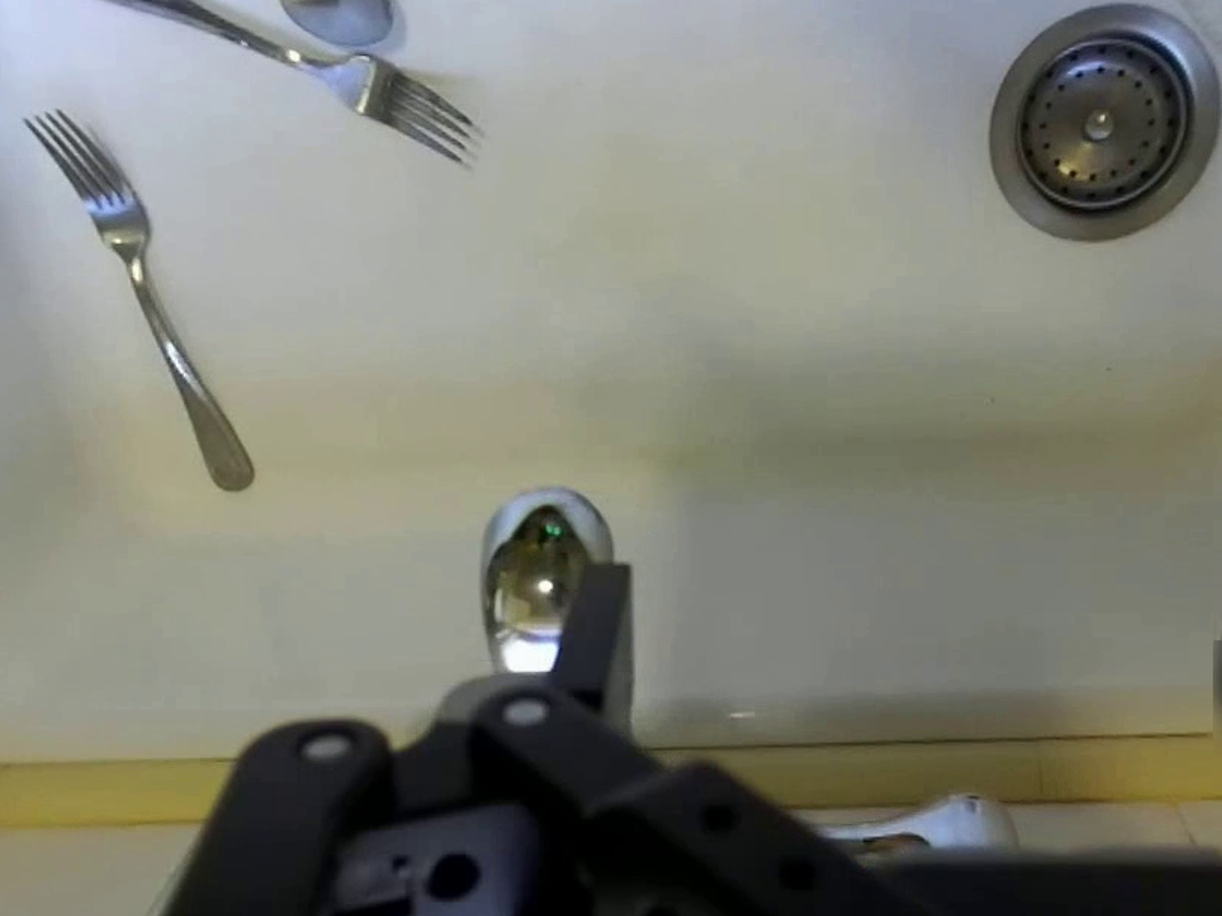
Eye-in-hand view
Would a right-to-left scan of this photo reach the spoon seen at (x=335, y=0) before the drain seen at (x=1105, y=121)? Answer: No.
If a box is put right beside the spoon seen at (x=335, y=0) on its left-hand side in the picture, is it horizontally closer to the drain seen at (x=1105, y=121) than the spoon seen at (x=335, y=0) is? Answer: No.
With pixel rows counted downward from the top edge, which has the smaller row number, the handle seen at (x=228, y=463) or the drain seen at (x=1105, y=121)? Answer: The drain.
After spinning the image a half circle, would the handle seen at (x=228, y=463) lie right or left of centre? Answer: Right.
